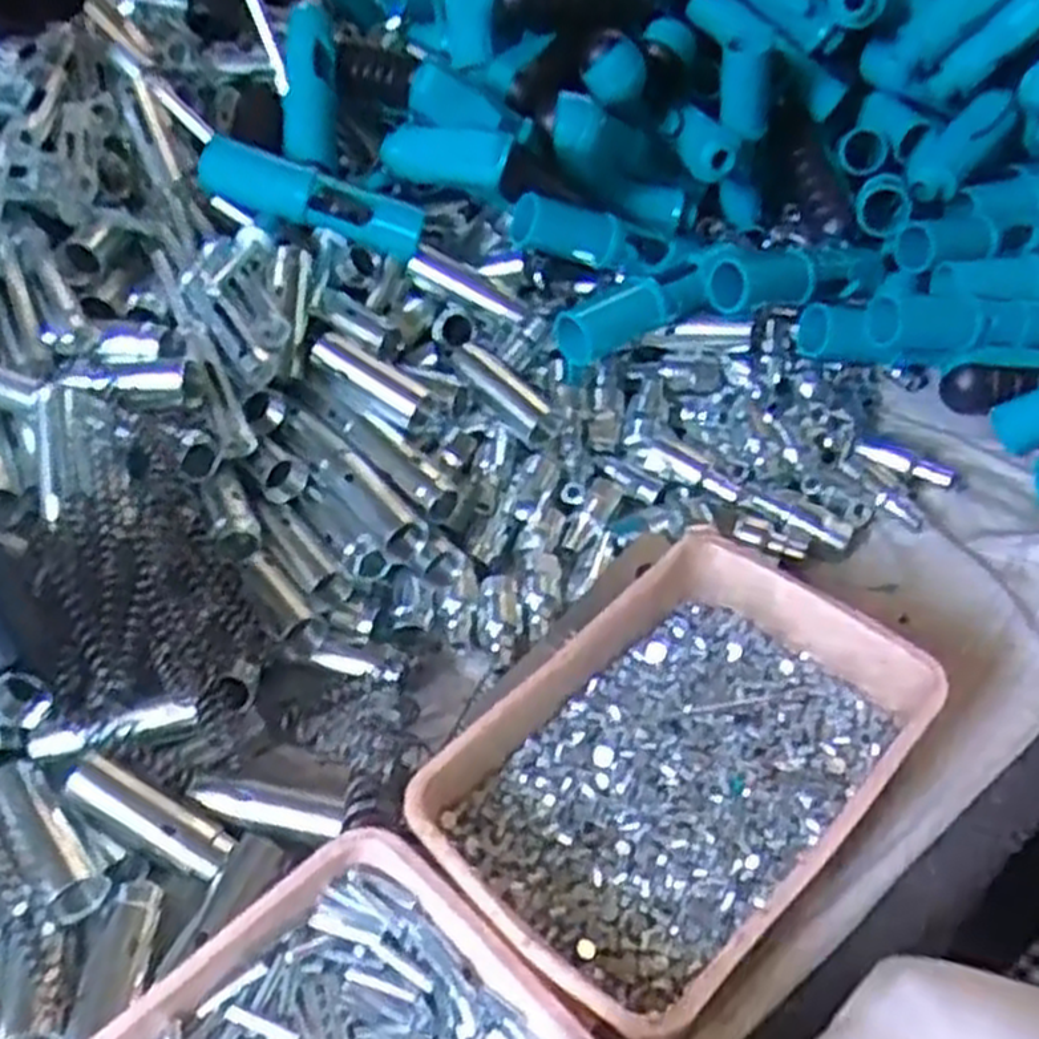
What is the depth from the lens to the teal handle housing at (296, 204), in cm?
57.4
